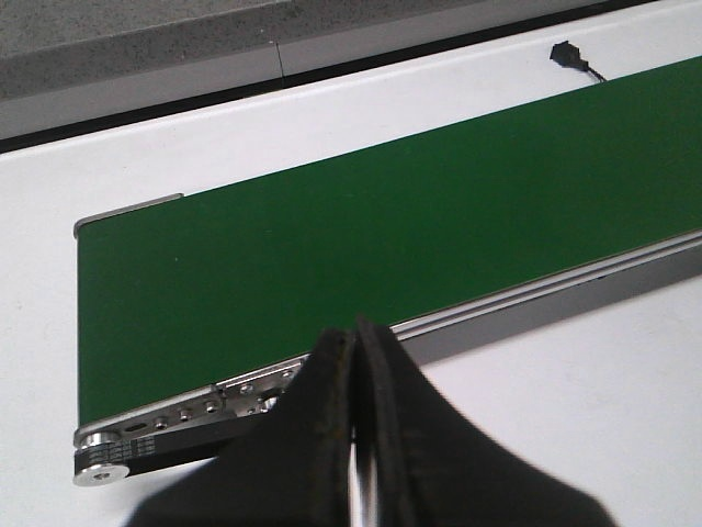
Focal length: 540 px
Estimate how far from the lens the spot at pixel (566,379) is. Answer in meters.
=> The camera is 0.362 meters from the spot at pixel (566,379).
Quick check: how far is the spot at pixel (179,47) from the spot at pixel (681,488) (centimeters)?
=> Around 51.6 centimeters, point to point.
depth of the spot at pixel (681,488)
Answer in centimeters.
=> 31.8 centimeters, roughly.
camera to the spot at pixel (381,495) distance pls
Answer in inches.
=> Somewhere near 2.9 inches.
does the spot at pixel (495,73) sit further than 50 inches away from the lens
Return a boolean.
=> false
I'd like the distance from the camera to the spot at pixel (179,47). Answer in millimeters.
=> 504 millimeters, roughly.
